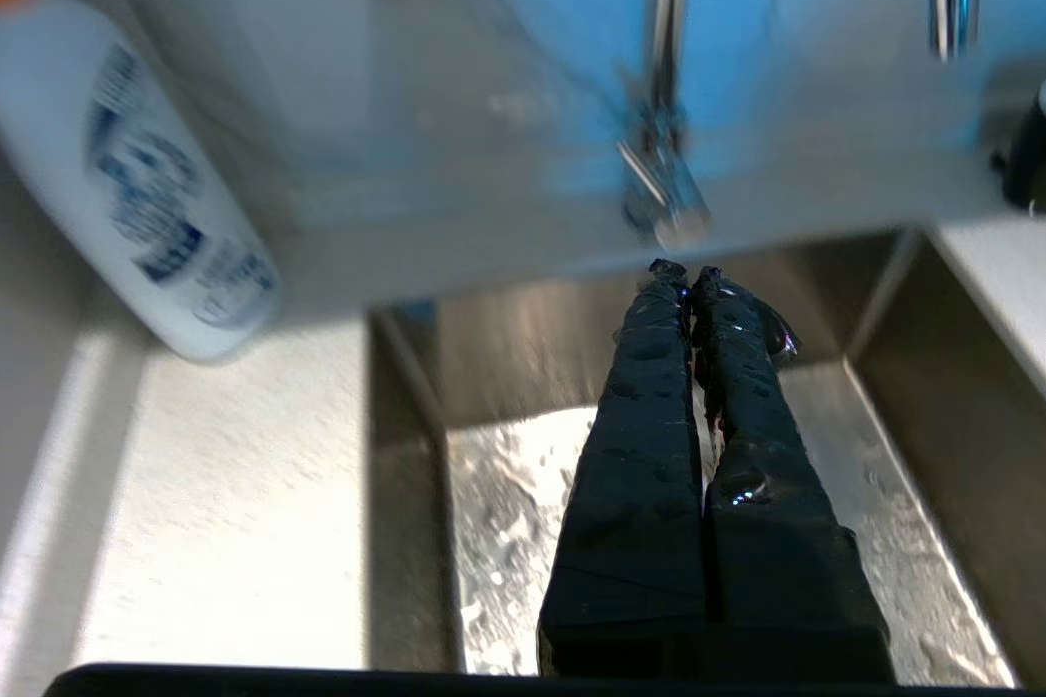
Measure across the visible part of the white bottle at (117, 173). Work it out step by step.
Physical size ≈ 9.2 cm
Opposite edges: (51, 217), (188, 128)
Apparent size = √((188 - 51)² + (217 - 128)²) = 163 px
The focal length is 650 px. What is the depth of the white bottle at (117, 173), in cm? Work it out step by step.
Distance = focal length · physical size / apparent size = 650 · 9.2 / 163 = 36.7 cm
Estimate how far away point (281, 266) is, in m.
0.518
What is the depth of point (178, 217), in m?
0.409
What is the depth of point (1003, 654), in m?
0.564
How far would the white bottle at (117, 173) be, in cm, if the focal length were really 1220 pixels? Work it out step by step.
Distance = focal length · physical size / apparent size = 1220 · 9.2 / 163 = 68.9 cm
